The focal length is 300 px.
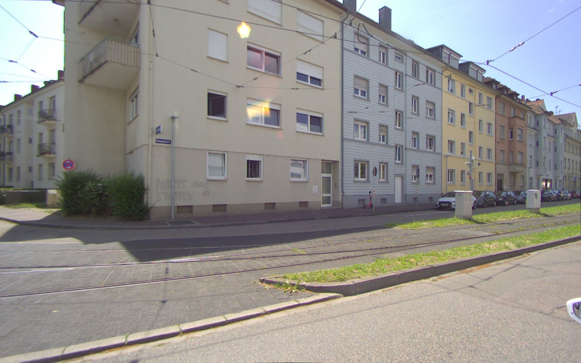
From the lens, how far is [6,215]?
47.7 feet

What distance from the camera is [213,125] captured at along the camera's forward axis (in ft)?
50.1

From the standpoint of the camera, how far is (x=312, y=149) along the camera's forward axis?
19540 mm

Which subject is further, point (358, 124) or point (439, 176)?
point (439, 176)

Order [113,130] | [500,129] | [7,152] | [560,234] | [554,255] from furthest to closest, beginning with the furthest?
[500,129] → [7,152] → [113,130] → [560,234] → [554,255]

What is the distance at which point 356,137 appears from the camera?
22052mm

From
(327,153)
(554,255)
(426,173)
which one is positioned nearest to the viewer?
(554,255)

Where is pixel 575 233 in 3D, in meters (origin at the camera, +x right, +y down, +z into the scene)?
(9.34, 1.59, 9.85)

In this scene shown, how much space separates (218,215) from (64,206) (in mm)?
7705

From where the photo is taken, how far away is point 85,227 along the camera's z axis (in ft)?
36.8

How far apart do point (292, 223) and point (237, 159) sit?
544 centimetres

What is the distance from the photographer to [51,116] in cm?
2607

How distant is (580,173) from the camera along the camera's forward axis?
7592cm

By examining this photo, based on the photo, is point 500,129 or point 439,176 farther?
point 500,129

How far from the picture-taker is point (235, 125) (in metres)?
16.0

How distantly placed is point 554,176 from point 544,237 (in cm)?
6723

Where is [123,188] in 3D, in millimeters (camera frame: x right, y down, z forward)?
(-7355, 219, 12927)

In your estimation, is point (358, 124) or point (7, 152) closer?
point (358, 124)

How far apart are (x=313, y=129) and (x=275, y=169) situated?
4157 mm

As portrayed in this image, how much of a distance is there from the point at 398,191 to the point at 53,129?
3094cm

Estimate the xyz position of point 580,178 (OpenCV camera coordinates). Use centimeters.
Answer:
(7446, -138, 7710)

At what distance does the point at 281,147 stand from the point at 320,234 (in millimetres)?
9488

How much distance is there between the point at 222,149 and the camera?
15705 mm
